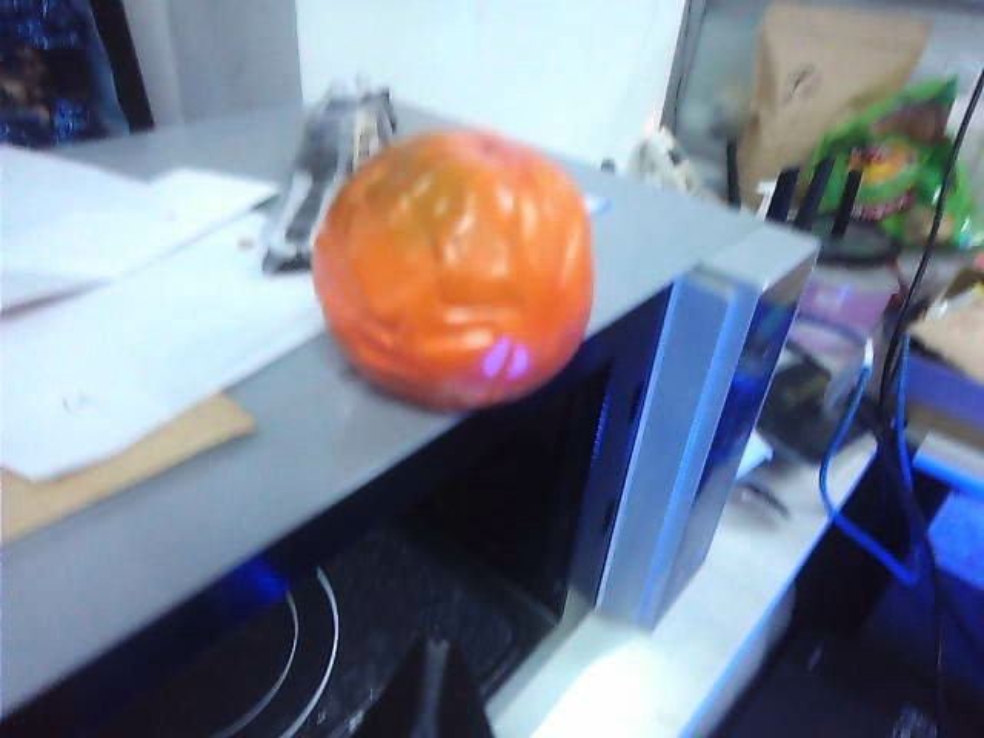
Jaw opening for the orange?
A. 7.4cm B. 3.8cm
A

